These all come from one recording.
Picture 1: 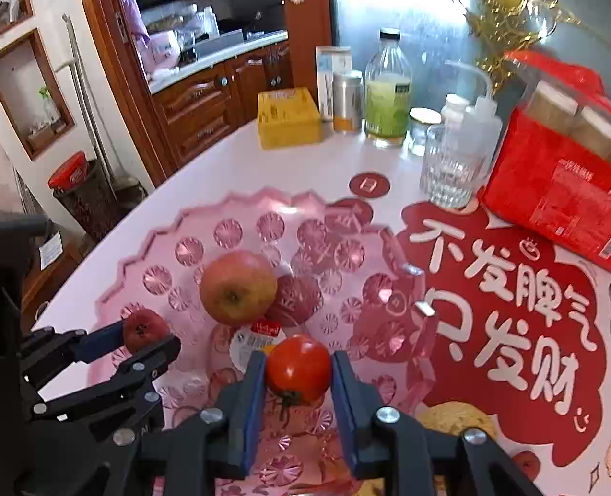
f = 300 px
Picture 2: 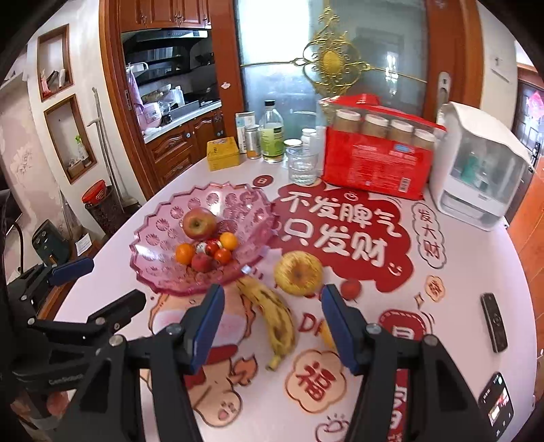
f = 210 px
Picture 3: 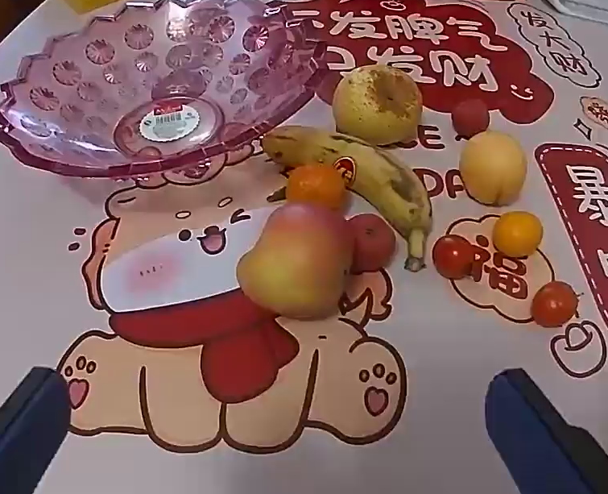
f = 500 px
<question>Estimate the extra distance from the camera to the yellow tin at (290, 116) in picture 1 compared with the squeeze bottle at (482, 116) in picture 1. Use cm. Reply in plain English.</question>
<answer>by 12.4 centimeters</answer>
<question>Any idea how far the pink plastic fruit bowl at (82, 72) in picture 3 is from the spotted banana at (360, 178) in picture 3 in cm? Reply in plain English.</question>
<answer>Around 28.3 centimeters, point to point.</answer>
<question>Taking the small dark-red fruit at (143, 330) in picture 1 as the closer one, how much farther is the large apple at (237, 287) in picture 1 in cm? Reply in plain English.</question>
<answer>Estimated 6.4 centimeters.</answer>
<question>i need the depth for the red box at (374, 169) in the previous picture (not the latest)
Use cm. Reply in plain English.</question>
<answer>Close to 43.9 centimeters.</answer>
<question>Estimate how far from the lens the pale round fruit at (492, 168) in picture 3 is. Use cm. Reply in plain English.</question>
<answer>I'd say 32.6 centimeters.</answer>
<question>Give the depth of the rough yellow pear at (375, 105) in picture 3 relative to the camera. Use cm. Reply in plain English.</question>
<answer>Looks like 35.6 centimeters.</answer>
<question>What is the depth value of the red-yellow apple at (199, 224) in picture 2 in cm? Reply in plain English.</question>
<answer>Its depth is about 36.9 centimeters.</answer>
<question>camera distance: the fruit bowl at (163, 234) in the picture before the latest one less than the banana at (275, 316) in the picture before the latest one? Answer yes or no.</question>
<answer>no</answer>
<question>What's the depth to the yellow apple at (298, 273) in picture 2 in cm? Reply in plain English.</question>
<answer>Approximately 28.2 centimeters.</answer>
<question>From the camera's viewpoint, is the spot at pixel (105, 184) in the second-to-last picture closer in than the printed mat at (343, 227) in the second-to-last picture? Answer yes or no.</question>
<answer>no</answer>
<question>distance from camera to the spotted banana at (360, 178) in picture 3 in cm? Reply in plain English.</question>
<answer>The depth is 34.1 centimeters.</answer>
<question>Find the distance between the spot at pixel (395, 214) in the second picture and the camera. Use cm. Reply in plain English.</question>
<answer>It's about 43.0 centimeters away.</answer>
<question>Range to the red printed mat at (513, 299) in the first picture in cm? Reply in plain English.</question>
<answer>It's roughly 25.8 centimeters from the lens.</answer>
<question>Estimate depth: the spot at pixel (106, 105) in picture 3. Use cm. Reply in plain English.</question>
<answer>It's about 42.0 centimeters away.</answer>
